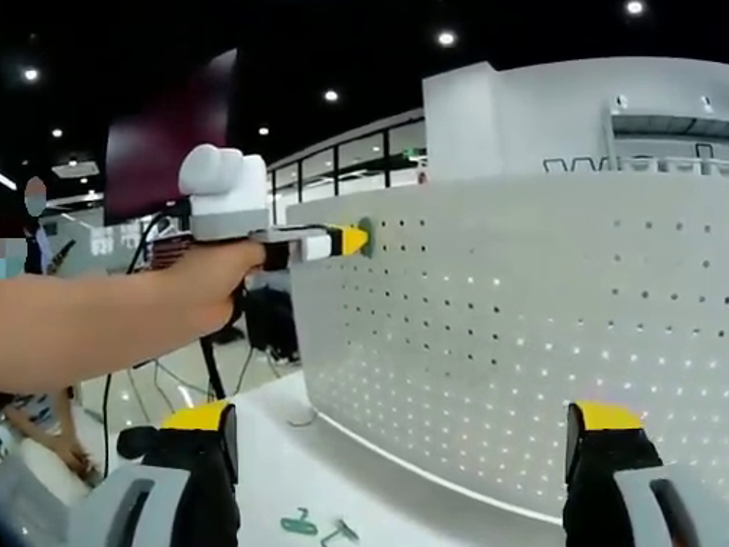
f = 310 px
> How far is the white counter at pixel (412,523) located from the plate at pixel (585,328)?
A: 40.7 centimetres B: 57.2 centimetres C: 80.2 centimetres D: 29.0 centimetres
D: 29.0 centimetres
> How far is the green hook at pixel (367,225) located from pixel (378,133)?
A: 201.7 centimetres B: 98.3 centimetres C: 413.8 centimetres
C: 413.8 centimetres
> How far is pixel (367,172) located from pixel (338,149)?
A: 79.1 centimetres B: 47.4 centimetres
A: 79.1 centimetres
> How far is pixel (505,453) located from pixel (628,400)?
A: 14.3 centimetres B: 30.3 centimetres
A: 14.3 centimetres
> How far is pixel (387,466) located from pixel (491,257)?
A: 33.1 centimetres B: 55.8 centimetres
A: 33.1 centimetres
